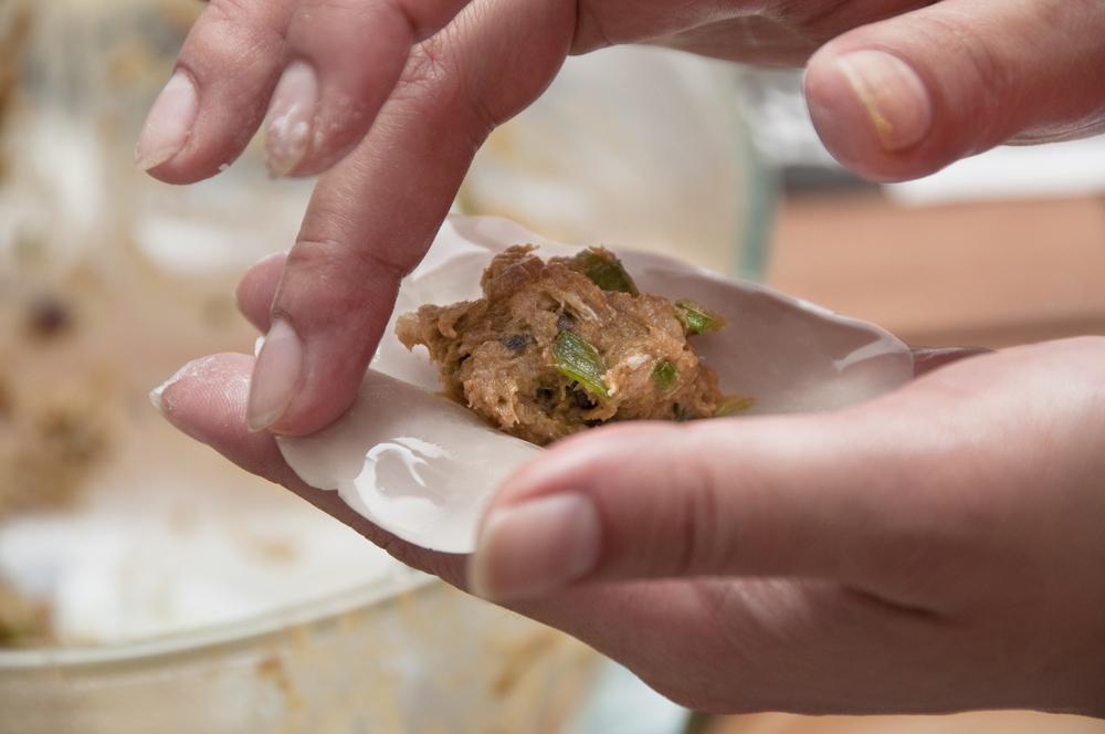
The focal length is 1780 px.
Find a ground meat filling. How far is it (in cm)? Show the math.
Position in the image: (564, 347)
Edges: (398, 325), (716, 376)
Size in pixels = √((716 − 398)² + (376 − 325)²) = 322 px
Actual size ≈ 4.2 cm
Distance = focal length × actual size ÷ size in pixels = 1780 × 4.2 ÷ 322 = 23.2 cm
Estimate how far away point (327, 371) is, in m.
0.223
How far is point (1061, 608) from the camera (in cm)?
20.2
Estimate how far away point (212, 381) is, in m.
0.233
